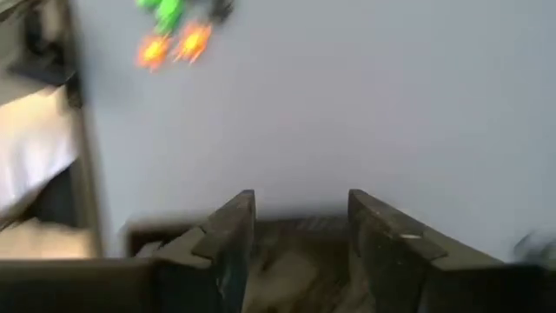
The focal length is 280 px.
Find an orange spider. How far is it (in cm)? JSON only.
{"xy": [192, 46], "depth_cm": 24.0}
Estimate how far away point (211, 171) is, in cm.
22.1
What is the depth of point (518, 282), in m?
0.041
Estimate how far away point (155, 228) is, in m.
0.167
